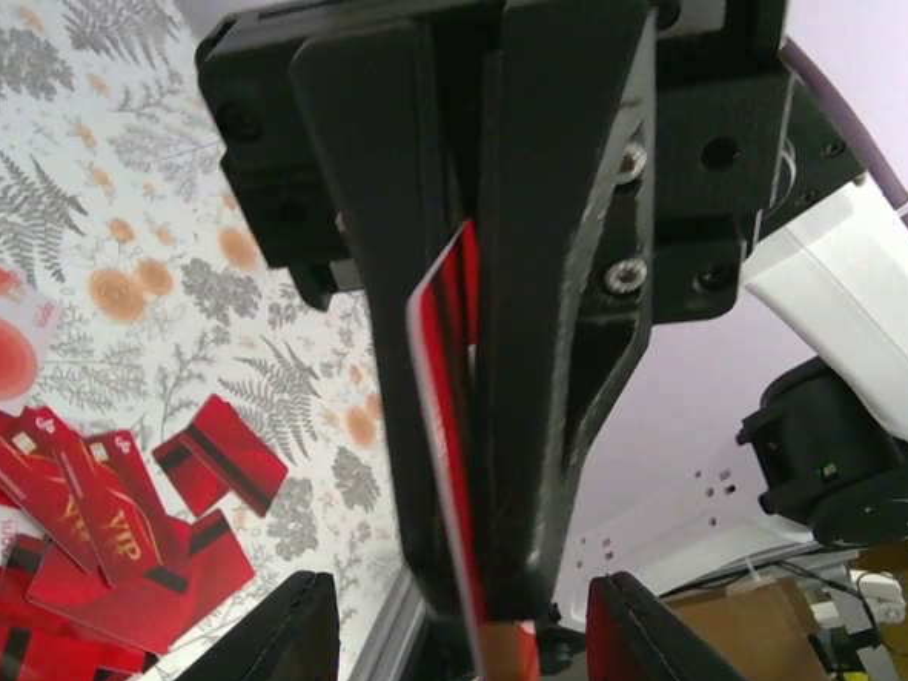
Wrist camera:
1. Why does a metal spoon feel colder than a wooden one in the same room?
Metal conducts heat away from your hand faster than wood does.
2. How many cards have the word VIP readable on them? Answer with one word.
Two
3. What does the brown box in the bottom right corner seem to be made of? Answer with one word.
Cardboard
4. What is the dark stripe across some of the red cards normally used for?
Storing data for a card reader
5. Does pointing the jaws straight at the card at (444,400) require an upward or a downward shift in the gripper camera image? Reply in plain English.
Up in the wrist-cam view.
